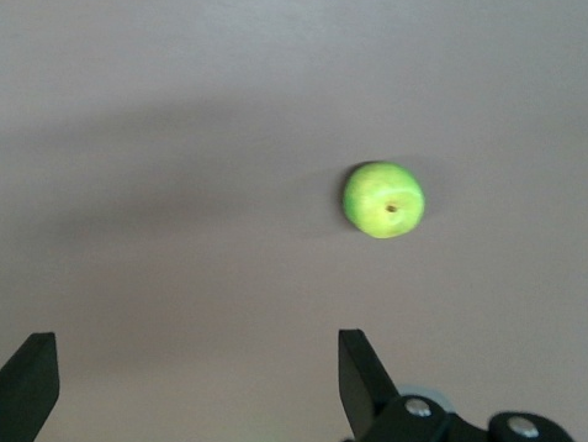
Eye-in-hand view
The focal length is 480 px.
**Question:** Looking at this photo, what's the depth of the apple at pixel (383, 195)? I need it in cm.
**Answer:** 49.6 centimeters

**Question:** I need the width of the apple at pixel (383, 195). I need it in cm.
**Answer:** 8.4 centimeters

